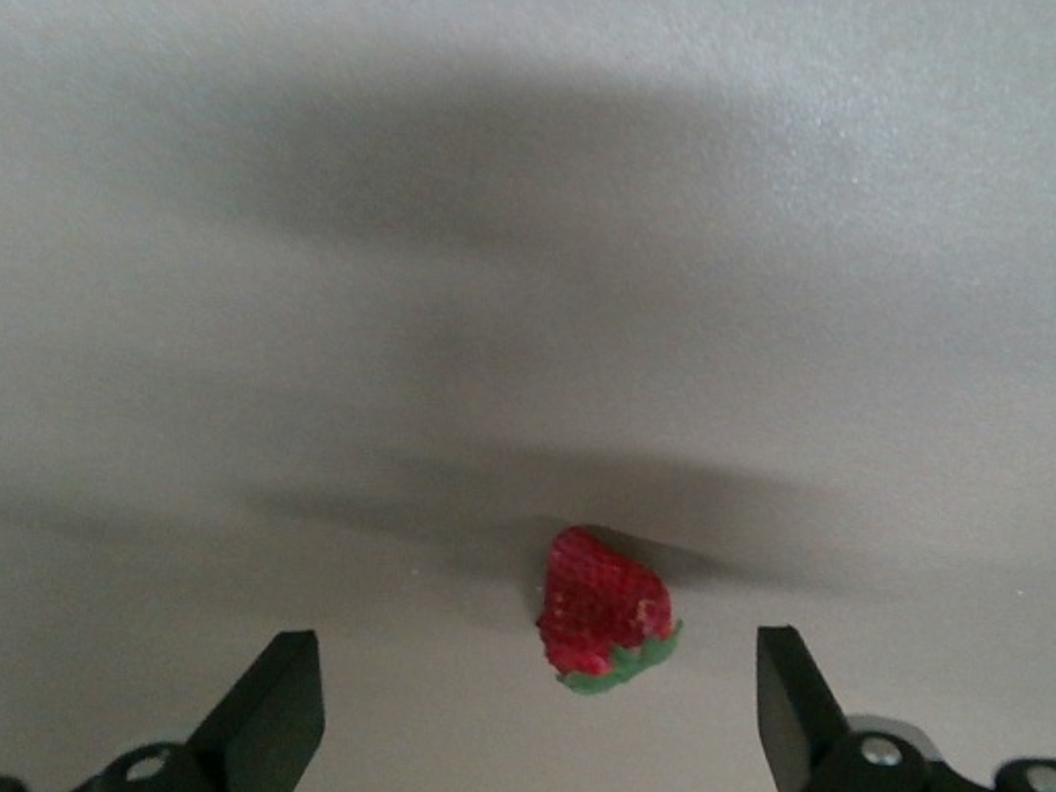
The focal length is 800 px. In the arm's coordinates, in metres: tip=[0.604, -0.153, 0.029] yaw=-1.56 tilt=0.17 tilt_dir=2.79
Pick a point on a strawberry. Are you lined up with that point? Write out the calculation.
Strawberry: pixel (608, 625)
Spot straight below the gripper: (549, 598)
Error right in the image ≈ 0.014 m
Error up in the image ≈ -0.004 m
Image right, in the arm's axes = (cos(yaw), sin(yaw)) = (cos(-1.56), sin(-1.56)) = (0.011, -1.000)
Image up, in the arm's axes = (-sin(yaw), cos(yaw)) = (1.000, 0.011)
Move = error right × image right + error up × image up = 0.014 × (0.011, -1.000) + (-0.004) × (1.000, 0.011) = (-0.004, -0.014) m
Target = tip + move = (0.604, -0.153) + (-0.004, -0.014) = (0.600, -0.167) m
Distance to move = √((-0.004)² + (-0.014)²) = 0.015 m
Lined up (within 0.02 m)? 0.015 < 0.02, so yes
